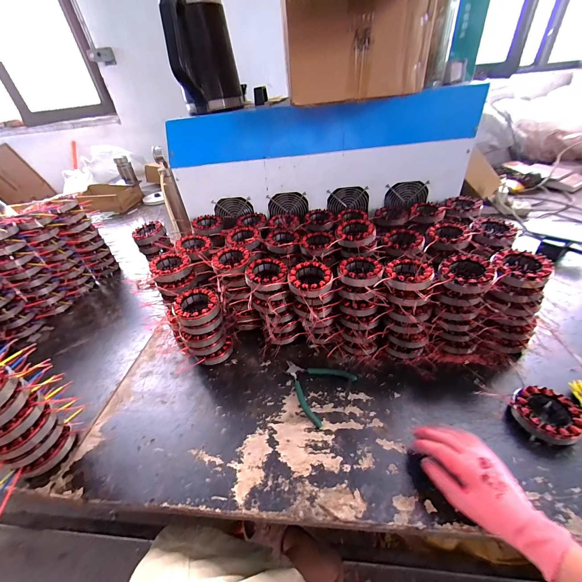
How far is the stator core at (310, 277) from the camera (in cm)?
53.6
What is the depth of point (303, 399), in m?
0.535
